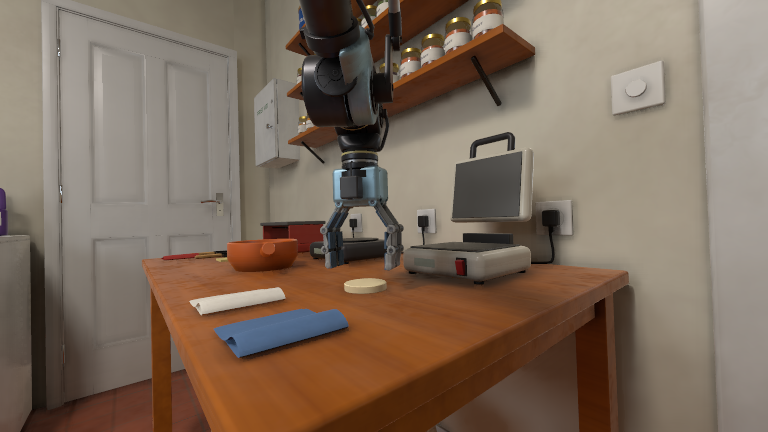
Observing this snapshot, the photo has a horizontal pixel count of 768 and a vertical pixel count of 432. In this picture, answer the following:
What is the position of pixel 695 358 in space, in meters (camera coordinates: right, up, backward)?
(0.582, -0.266, -0.577)

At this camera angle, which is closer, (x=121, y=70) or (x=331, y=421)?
(x=331, y=421)

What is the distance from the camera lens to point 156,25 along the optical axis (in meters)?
1.867

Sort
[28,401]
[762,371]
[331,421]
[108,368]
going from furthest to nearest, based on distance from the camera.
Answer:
[108,368] > [28,401] > [762,371] > [331,421]

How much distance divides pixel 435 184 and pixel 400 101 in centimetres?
31.5

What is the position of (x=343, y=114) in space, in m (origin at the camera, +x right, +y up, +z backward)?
(-0.054, 0.135, -0.411)

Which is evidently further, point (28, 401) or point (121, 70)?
point (121, 70)

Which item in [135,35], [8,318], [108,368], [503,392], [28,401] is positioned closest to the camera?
[503,392]

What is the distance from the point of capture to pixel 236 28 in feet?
7.087

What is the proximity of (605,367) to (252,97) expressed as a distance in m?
2.408

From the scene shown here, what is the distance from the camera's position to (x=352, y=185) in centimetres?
48.8

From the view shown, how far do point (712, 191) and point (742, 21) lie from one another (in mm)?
285

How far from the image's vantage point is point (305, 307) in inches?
16.73

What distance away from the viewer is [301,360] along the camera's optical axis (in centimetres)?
26.1

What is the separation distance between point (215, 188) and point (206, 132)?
1.193 ft

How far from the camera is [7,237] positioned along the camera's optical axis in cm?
121.2

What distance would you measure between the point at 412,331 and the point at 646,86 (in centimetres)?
68.9

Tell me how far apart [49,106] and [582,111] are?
2.286 meters

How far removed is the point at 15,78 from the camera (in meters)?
1.501

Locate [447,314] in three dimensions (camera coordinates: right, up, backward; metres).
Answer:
(0.077, -0.119, -0.375)

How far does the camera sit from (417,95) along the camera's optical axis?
3.379 ft

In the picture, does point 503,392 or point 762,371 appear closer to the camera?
point 762,371

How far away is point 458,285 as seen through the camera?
0.536 m
